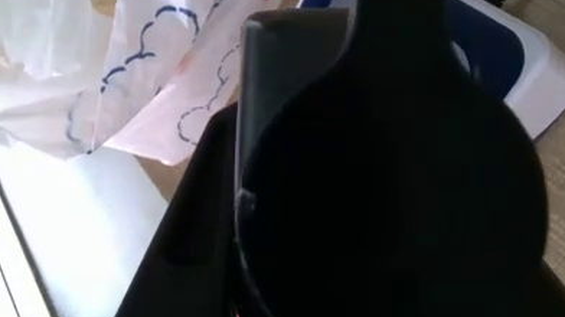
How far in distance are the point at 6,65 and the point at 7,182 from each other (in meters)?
1.960

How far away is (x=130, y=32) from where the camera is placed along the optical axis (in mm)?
208

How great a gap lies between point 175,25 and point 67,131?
0.239 ft

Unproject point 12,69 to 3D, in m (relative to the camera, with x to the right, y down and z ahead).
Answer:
(-0.159, -0.053, 0.273)

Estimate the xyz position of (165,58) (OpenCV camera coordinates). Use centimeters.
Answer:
(-5.5, -4.7, 22.0)

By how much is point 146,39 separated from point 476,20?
13.9 centimetres

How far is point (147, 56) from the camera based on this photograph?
214mm

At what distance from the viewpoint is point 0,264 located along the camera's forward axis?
1790mm

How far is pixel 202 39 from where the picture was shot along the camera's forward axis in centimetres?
22.6

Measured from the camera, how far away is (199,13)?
21.2 cm

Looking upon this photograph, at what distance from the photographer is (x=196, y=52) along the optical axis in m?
0.231

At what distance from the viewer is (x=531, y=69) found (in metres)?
0.126

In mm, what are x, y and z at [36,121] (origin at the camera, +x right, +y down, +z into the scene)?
(-121, -18, 230)

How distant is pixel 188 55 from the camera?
227mm

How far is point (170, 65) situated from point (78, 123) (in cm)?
5.1

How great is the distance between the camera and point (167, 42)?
214 millimetres
